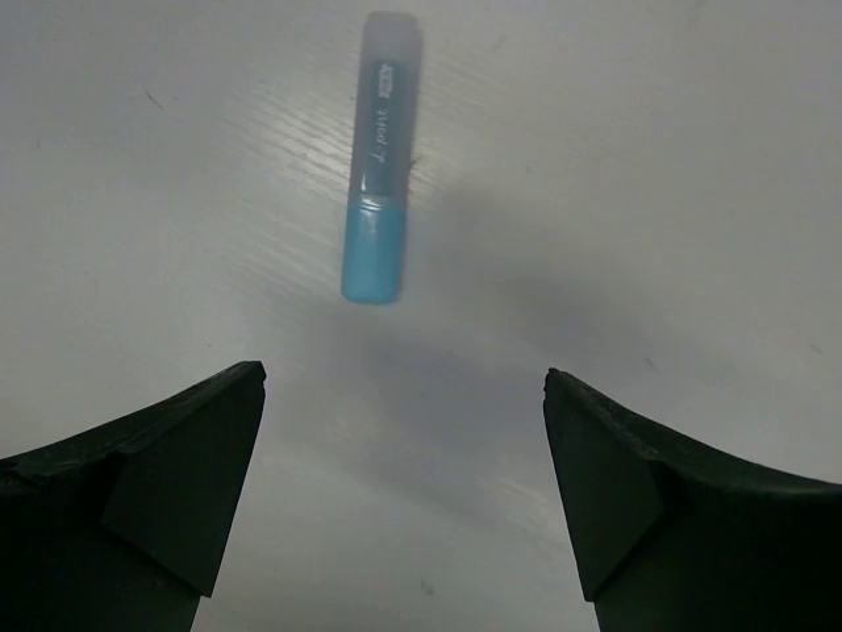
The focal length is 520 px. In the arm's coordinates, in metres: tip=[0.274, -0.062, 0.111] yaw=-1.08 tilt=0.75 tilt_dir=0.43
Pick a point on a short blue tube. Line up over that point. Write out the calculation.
Short blue tube: at (375, 198)
Spot straight below the gripper: (399, 328)
Offset right in the image ≈ -0.010 m
Offset up in the image ≈ 0.059 m
Image right, in the arm's axes = (cos(yaw), sin(yaw)) = (cos(-1.08), sin(-1.08)) = (0.471, -0.882)
Image up, in the arm's axes = (-sin(yaw), cos(yaw)) = (0.882, 0.471)
Move = offset right × image right + offset up × image up = -0.010 × (0.471, -0.882) + 0.059 × (0.882, 0.471) = (0.047, 0.037) m
New position = tip + move = (0.274, -0.062) + (0.047, 0.037) = (0.321, -0.025) m
Length of the move = √(0.047² + 0.037²) = 0.060 m
Lined up already (within 0.02 m)? 0.060 ≥ 0.02, so no
